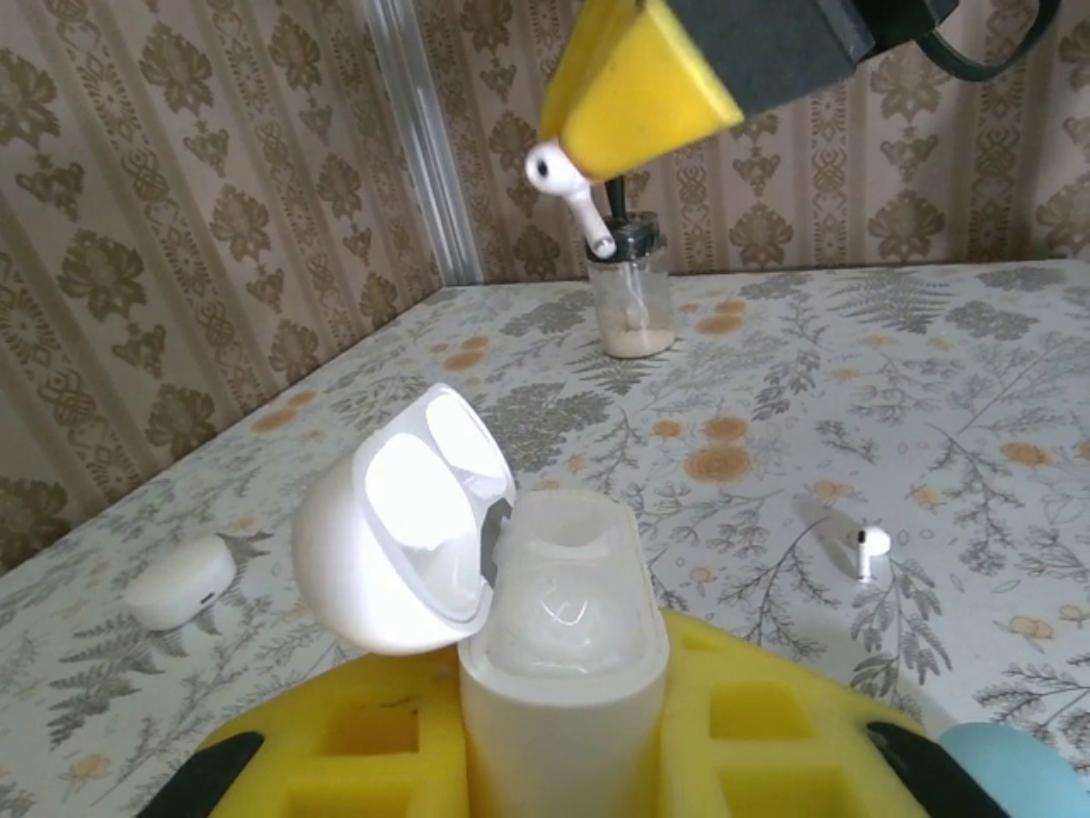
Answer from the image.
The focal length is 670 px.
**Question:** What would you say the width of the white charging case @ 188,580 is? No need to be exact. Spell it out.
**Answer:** thirty-nine millimetres

